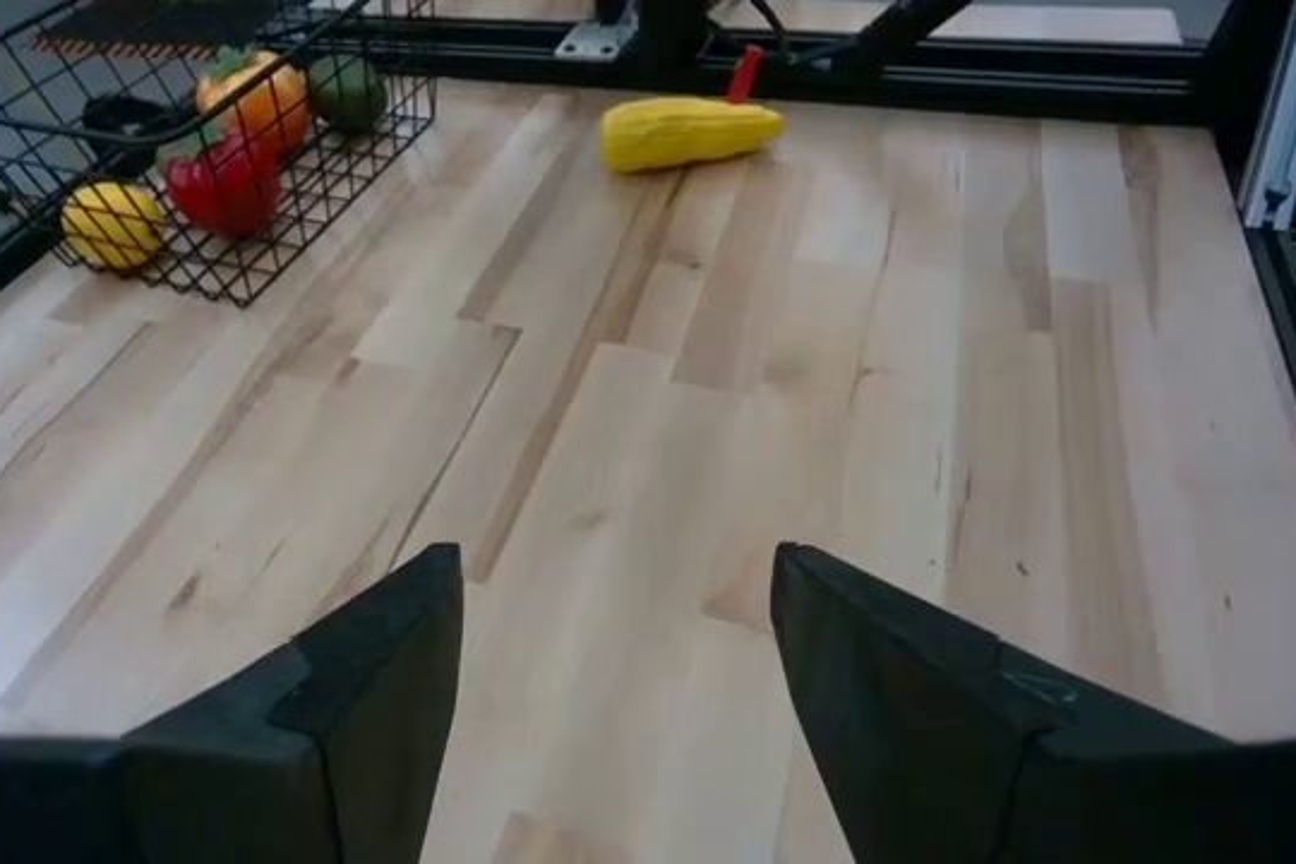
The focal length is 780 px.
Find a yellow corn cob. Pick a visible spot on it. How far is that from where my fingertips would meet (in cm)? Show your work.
Where the fingertips would meet: pixel (621, 575), depth ≈ 11.0 cm
Yellow corn cob: pixel (673, 130), depth ≈ 50.1 cm
Ahead = object depth - fingertip depth = 50.1 - 11.0 = 39.1 cm
Right of the fingertips ≈ 7.0 cm
Down from the fingertips ≈ -21.9 cm
Straight-line distance = √(ahead² + right² + down²) = √(39.1² + 7.0² + (-21.9)²) = 45.4 cm
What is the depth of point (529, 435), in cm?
38.3
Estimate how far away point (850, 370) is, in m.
0.388
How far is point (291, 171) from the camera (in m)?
0.570
